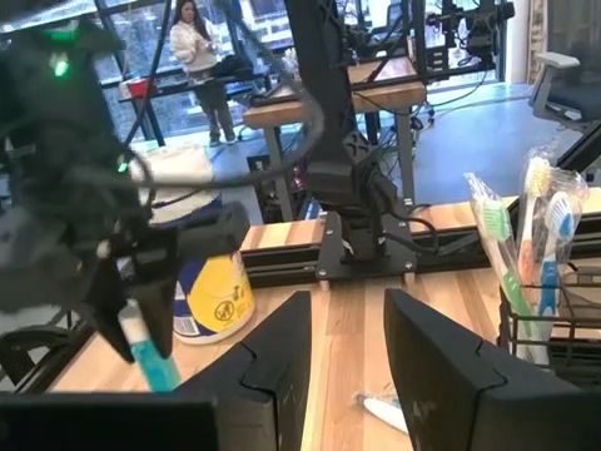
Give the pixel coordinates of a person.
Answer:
(202, 57)

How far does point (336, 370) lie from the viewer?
0.400 meters

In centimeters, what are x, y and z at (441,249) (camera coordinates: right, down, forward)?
(18.0, 3.1, 51.0)

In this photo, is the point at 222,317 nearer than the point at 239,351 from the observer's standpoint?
No

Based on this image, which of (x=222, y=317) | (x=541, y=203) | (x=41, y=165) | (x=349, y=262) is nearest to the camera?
(x=41, y=165)

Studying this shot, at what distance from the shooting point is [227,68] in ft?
12.416

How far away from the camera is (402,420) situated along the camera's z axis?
33.1 centimetres

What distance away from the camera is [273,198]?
251.4 centimetres

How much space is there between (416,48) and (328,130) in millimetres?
1816

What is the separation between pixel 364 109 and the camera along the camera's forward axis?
1.661 metres

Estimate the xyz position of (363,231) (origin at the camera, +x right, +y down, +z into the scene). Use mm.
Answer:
(78, 7, 498)

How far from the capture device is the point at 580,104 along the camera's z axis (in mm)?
2062

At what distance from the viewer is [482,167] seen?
2.778 meters

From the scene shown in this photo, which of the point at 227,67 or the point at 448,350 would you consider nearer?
the point at 448,350

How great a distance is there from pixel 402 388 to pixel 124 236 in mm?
207

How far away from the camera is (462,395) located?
0.062 m

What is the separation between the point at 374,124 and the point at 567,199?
3093 millimetres

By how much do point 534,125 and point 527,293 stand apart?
142.40 inches
